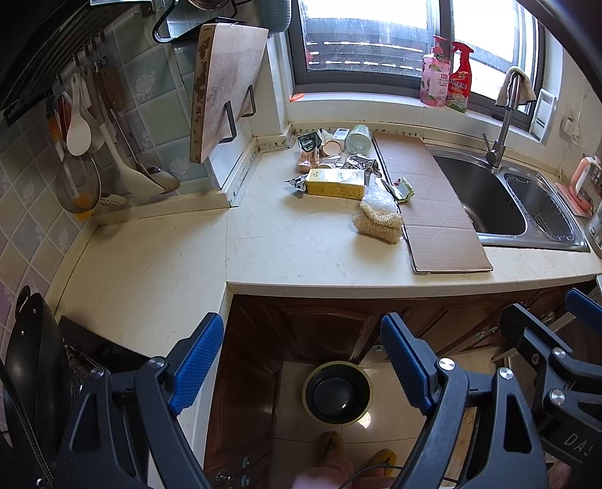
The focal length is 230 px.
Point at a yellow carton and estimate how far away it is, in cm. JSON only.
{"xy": [331, 182], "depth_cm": 42.8}
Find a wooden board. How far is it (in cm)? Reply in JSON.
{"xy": [222, 77], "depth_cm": 25.6}
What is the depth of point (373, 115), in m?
0.607
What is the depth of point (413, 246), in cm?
35.4
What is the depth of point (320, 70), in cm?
62.2
